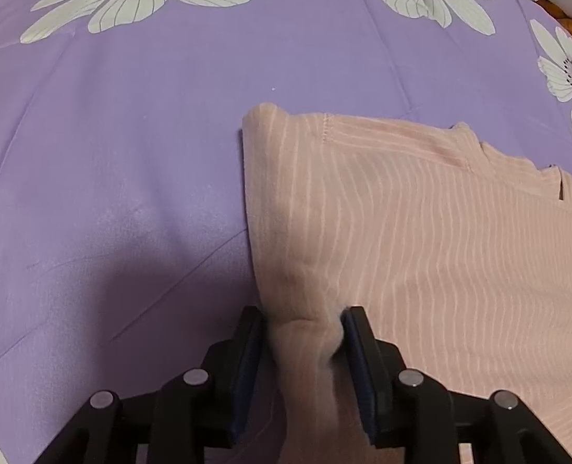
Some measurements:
measured depth of point (240, 455): 3.7 inches
line length point (267, 460) to point (165, 86): 7.2 inches
nearer the camera, point (305, 22) or point (267, 460): Point (267, 460)
farther object (point (165, 86) | point (516, 145)): Point (516, 145)
measured distance point (444, 343) to point (305, 22): 9.2 inches
larger camera distance point (485, 91) or point (444, 343): Point (485, 91)
